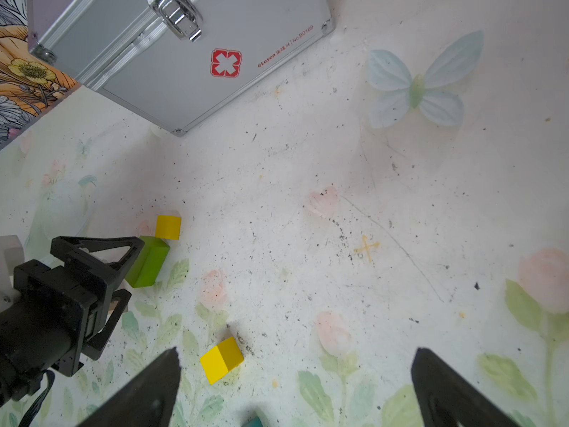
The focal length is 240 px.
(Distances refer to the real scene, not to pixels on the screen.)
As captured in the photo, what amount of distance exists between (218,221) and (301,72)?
20.3 centimetres

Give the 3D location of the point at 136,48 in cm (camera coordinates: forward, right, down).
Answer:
(24.5, -14.1, -14.7)

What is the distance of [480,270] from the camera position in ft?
0.641

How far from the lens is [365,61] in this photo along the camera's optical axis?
0.265 m

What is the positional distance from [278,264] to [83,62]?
10.46 inches

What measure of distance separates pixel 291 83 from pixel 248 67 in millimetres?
53

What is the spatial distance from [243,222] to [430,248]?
20.8 cm

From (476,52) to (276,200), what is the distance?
237 millimetres

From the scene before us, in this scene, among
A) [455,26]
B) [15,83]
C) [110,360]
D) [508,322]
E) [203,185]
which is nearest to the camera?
[508,322]

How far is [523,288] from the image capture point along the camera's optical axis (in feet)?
0.595

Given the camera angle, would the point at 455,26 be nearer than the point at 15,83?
Yes

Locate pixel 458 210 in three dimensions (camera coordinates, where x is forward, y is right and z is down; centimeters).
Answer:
(20.8, 15.8, -0.2)

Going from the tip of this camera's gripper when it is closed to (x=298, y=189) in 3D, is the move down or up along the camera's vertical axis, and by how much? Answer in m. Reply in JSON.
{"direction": "up", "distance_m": 0.080}

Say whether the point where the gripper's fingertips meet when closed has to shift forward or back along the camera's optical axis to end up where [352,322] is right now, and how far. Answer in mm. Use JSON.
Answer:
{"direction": "forward", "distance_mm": 141}

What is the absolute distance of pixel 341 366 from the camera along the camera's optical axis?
0.231 metres

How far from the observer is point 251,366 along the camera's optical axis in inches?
10.73

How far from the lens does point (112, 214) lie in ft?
1.363

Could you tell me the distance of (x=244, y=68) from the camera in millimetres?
296

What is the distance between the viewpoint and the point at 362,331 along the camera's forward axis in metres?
0.228

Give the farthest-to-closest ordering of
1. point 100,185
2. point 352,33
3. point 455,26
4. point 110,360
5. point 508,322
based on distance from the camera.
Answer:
point 100,185
point 110,360
point 352,33
point 455,26
point 508,322

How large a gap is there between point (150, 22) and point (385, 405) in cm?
39.2

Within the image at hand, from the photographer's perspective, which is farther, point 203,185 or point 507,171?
point 203,185

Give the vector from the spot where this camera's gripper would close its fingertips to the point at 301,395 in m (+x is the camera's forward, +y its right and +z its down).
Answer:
(0.152, 0.014, 0.126)

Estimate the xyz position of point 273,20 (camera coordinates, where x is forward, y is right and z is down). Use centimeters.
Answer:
(25.6, -1.0, -18.4)

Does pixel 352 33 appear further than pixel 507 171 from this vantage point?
Yes

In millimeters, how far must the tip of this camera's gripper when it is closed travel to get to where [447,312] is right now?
181

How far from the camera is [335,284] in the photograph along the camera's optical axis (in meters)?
0.245
